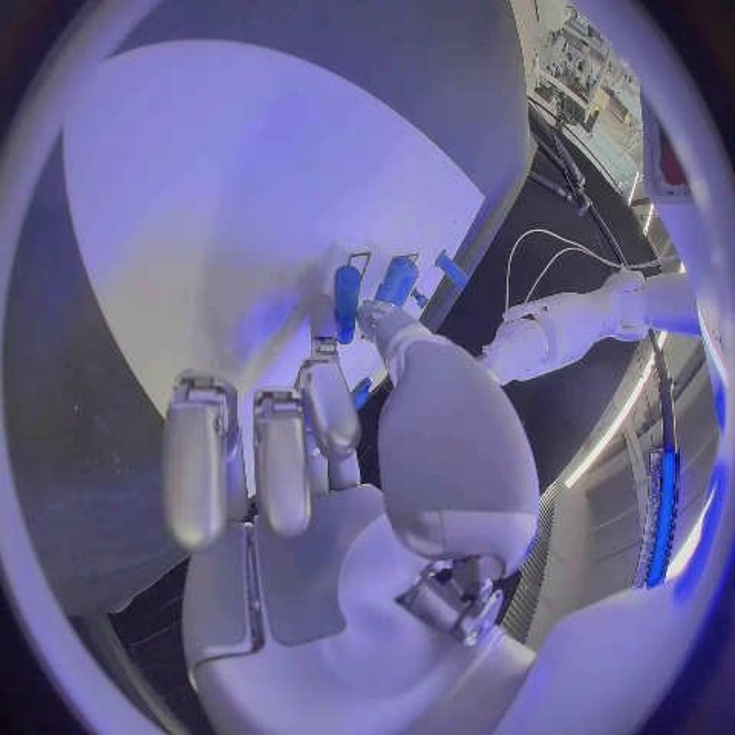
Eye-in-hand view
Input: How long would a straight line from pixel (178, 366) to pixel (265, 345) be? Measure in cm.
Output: 5.2
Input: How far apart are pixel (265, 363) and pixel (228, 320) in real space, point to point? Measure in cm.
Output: 4.4
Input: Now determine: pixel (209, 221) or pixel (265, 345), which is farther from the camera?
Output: pixel (265, 345)
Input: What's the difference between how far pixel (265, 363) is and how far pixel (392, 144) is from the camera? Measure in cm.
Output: 3.9
